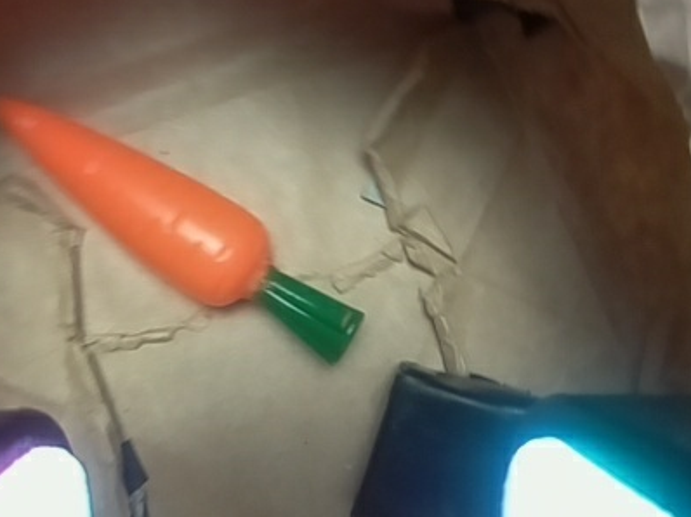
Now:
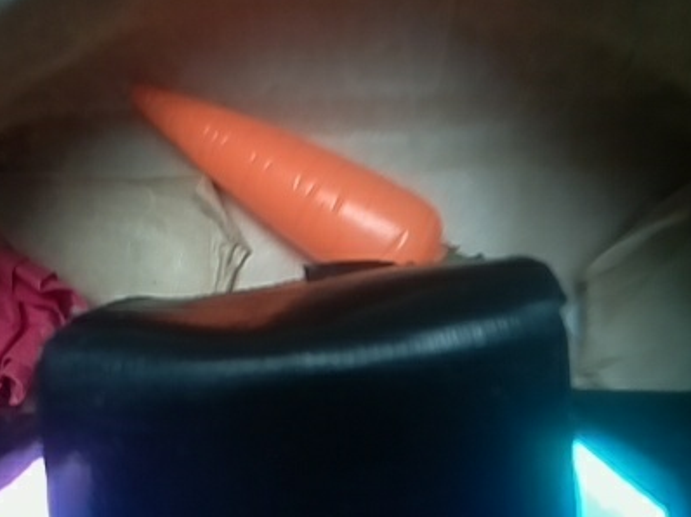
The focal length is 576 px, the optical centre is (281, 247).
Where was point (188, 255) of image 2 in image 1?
[26, 253]
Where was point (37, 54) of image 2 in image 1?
out of view
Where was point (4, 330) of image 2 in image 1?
out of view
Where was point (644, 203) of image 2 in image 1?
[397, 77]
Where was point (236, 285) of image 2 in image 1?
[83, 263]
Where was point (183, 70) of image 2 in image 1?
out of view
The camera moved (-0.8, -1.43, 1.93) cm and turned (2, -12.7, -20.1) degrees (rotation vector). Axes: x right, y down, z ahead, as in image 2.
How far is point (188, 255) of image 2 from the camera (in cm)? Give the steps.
Match in image 1: (26, 253)
Lens distortion: small
Corrected for the turn = (26, 253) rotated by (-2, 12.7, 20.1) degrees = (174, 211)
Disparity in y = 211 − 255 = -44 px
Pixels from centre = 211 − 247 = -36 px
Depth = (focal length × move down − pixels from centre × move ahead) ÷ disparity = (576 × (-1.43) − (-36) × 1.93) ÷ (-44) = (-823.68 − (-69.48)) ÷ (-44) = -754.2 ÷ (-44) = 17.1 cm
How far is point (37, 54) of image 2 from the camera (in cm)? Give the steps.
Match in image 1: out of view, so can't triangulate
Depth ≈ 13.5 cm
